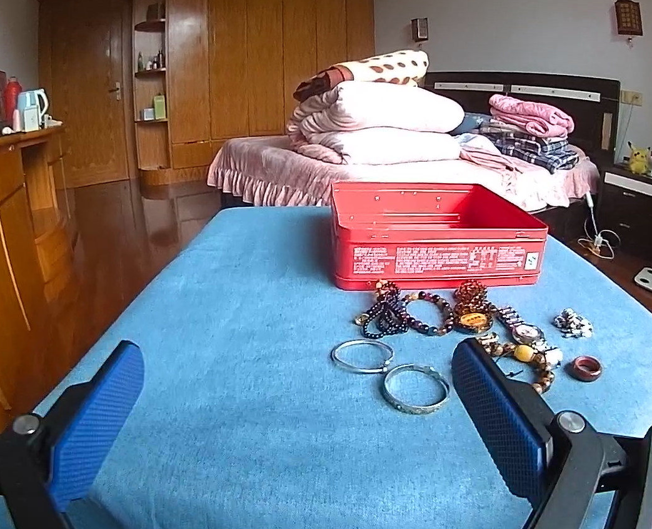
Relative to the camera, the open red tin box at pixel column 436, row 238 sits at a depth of 38.4 centimeters.
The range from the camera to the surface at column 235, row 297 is 38.5 centimeters.
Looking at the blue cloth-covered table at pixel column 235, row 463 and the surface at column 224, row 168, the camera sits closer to the blue cloth-covered table at pixel column 235, row 463.
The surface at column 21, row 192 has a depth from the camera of 101.4 centimeters.
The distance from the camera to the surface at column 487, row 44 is 263.6 centimeters.
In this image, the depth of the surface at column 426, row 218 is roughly 60.9 centimeters.
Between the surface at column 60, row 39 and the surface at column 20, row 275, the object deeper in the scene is the surface at column 60, row 39.
